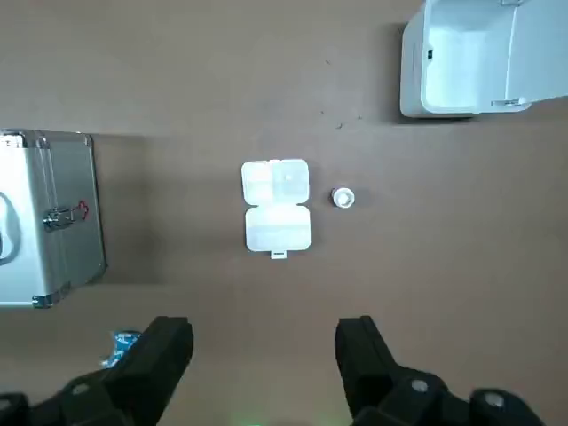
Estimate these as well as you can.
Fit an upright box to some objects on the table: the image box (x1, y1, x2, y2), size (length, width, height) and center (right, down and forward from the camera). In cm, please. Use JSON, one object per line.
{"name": "white open box", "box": [241, 160, 311, 259], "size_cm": [16.3, 11.1, 2.7], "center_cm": [-1.1, -0.7, 58.6]}

